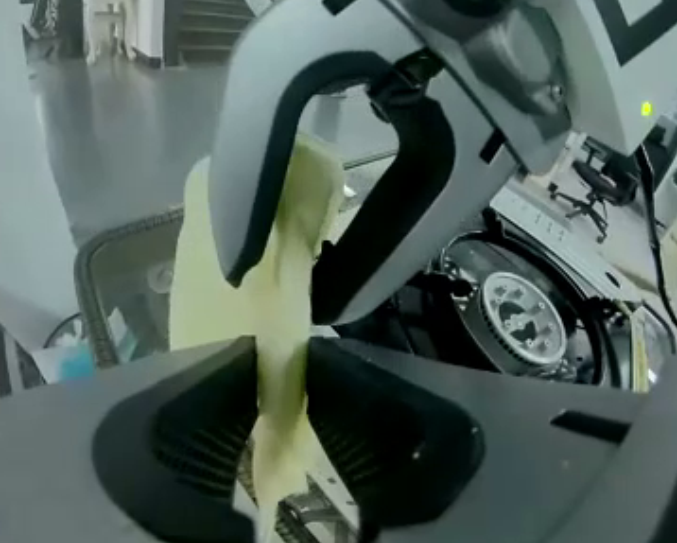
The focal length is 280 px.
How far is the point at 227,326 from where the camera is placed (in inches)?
3.84

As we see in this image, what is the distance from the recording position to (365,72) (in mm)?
87

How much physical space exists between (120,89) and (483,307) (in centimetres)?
237.5

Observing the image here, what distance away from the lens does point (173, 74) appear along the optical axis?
1.68 m

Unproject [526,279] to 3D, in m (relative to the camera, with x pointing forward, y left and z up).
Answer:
(0.206, -0.140, -0.011)

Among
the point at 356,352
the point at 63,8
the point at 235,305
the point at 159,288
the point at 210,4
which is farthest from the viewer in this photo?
the point at 210,4

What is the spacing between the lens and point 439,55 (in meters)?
0.09

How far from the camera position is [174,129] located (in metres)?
1.31

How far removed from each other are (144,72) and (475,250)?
2.65m

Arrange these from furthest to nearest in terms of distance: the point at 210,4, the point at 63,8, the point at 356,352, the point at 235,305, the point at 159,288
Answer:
the point at 210,4
the point at 63,8
the point at 159,288
the point at 235,305
the point at 356,352

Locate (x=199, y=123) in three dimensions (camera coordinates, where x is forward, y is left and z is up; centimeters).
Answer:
(141.4, 82.2, 86.9)

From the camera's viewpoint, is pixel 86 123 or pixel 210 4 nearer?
pixel 86 123

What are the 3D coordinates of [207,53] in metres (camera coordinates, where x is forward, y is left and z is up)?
(1.831, 1.100, 1.877)

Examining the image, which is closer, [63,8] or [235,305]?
[235,305]

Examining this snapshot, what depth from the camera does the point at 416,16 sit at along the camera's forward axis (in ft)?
0.25

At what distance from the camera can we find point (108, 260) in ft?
0.64

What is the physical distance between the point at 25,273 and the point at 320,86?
0.66 metres

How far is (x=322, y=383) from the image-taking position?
0.270ft

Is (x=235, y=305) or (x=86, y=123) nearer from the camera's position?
(x=235, y=305)

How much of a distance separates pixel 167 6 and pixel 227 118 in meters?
2.51

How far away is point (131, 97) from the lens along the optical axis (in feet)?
4.46

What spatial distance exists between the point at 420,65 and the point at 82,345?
25.85 inches
